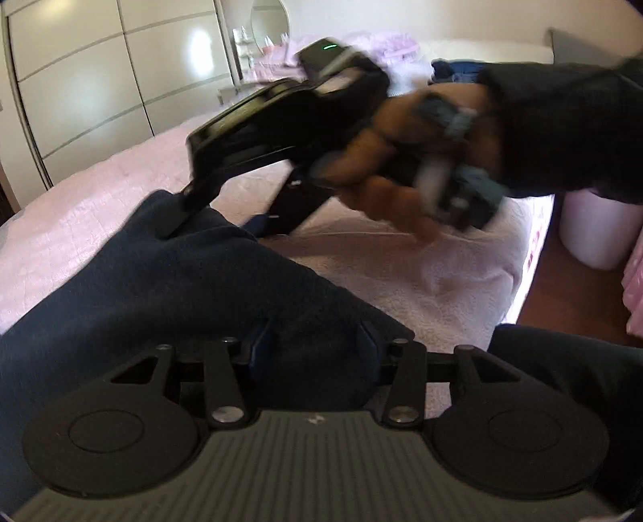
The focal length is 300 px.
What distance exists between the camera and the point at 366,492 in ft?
0.141

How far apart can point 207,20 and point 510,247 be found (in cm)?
258.2

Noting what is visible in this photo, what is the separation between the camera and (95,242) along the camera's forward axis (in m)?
0.431

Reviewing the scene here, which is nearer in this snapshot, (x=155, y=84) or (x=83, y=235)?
(x=83, y=235)

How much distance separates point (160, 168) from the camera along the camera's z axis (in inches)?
27.60

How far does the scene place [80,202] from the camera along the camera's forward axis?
0.632 metres

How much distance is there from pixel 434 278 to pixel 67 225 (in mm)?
757

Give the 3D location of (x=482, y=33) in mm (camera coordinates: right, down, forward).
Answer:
(723, -981, 895)

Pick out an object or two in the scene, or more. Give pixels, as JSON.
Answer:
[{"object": "dark navy garment", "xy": [169, 281]}]

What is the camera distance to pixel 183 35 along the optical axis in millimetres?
1636

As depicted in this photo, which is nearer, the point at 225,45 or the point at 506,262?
the point at 506,262

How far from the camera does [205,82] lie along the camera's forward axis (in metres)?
1.950

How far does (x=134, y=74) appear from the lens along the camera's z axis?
5.056 ft

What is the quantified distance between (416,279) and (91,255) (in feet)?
1.605

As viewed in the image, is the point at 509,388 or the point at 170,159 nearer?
the point at 509,388

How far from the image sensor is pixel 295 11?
1.443 meters

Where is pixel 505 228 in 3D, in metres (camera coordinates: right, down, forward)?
(0.190, -0.027, 0.260)

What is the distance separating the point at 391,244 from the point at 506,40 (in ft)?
4.344
